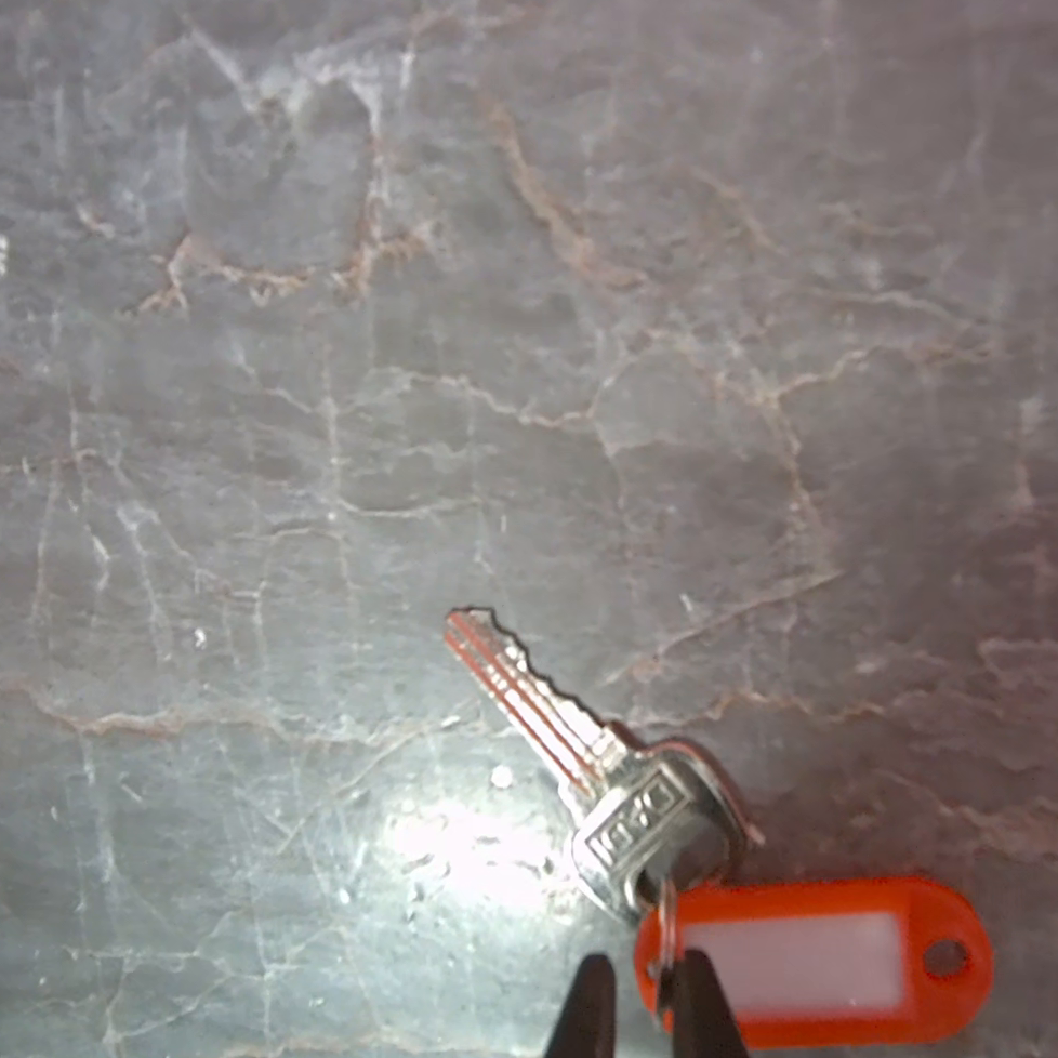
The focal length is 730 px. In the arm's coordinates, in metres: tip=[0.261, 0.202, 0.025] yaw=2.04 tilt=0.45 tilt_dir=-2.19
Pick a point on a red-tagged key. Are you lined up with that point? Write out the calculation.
Red-tagged key: pixel (636, 823)
Where the gripper would land: (645, 940)
Offset right in the image ≈ -0.002 m
Offset up in the image ≈ 0.017 m
Image right, in the arm's axes = (cos(yaw), sin(yaw)) = (cos(2.04), sin(2.04)) = (-0.452, 0.892)
Image up, in the arm's axes = (-sin(yaw), cos(yaw)) = (-0.892, -0.452)
Move = offset right × image right + offset up × image up = -0.002 × (-0.452, 0.892) + 0.017 × (-0.892, -0.452) = (-0.014, -0.009) m
Target = tip + move = (0.261, 0.202) + (-0.014, -0.009) = (0.247, 0.193) m
Distance to move = √((-0.014)² + (-0.009)²) = 0.017 m
Lined up (within 0.02 m)? 0.017 < 0.02, so yes
